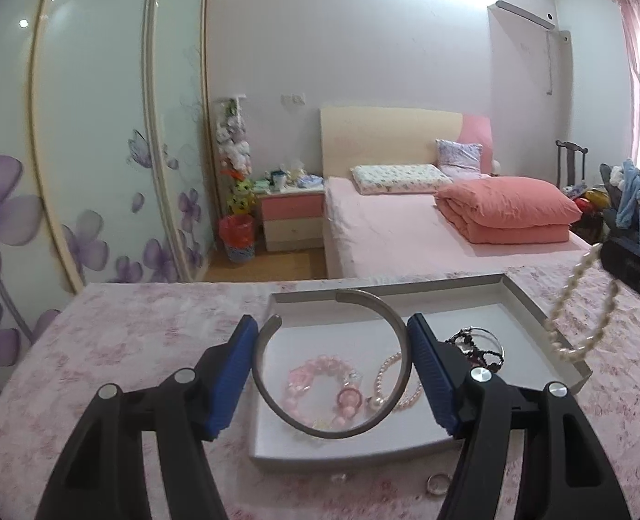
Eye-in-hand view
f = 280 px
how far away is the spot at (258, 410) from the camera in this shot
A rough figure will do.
210 millimetres
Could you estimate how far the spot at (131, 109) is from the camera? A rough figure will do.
969 millimetres
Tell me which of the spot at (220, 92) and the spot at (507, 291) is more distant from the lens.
The spot at (220, 92)
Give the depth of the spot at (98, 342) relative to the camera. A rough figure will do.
296 millimetres
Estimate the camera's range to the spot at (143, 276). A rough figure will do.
1164 millimetres
